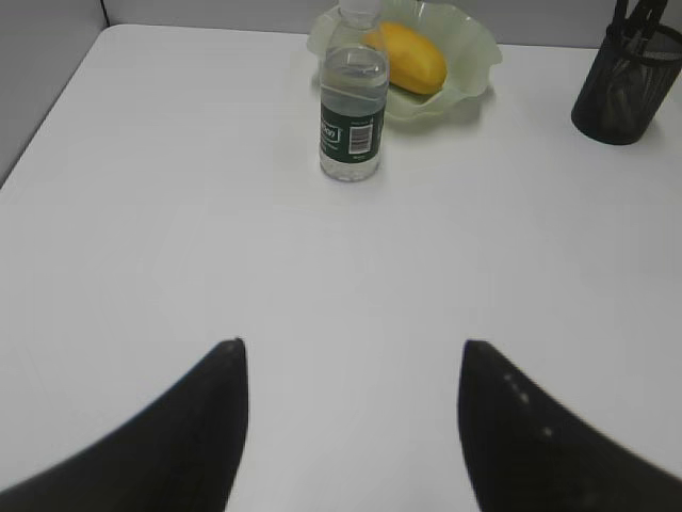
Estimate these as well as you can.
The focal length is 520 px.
(1) Where along the depth axis is the point at x=242, y=83, counting from the camera?
Solution: 23.8 inches
(2) Is the point at x=199, y=446 at a shallower depth than the point at x=111, y=324? Reply YES or NO.
Solution: YES
(3) How far does the point at x=485, y=475 lie from the point of view of this shot?
Solution: 4.0 inches
(4) Distance of the point at x=375, y=159 from the lens?
Solution: 19.8 inches
(5) Depth to the point at x=317, y=174, please.
Solution: 20.1 inches
